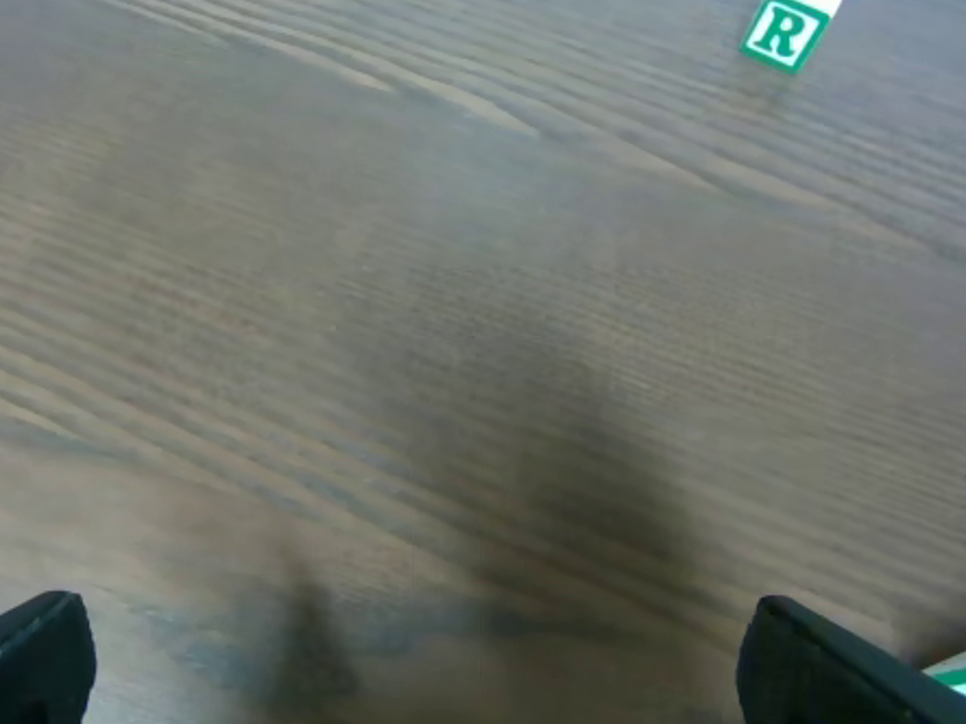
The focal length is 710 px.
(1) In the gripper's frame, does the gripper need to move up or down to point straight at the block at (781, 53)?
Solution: up
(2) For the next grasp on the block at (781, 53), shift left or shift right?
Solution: right
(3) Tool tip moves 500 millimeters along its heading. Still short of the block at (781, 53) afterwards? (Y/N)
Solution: N
